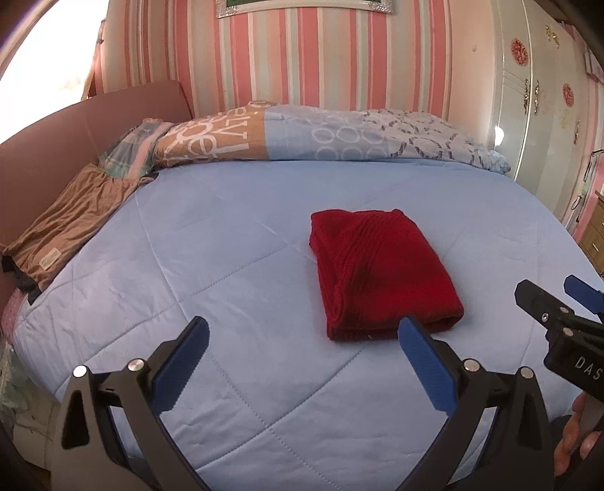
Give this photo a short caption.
Folded red knitwear on a bed

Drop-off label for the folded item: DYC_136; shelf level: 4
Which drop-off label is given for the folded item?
The drop-off label for the folded item is DYC_136.

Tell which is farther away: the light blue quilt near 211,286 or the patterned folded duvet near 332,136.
patterned folded duvet

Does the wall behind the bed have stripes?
Yes, the wall behind the bed is striped.

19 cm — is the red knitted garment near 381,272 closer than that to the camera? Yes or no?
no

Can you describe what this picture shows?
A folded red knitted item lies on a bed with a light blue cover, with a patterned duvet along the far side, a striped wall behind and black gripper jaws with blue pads in the foreground.

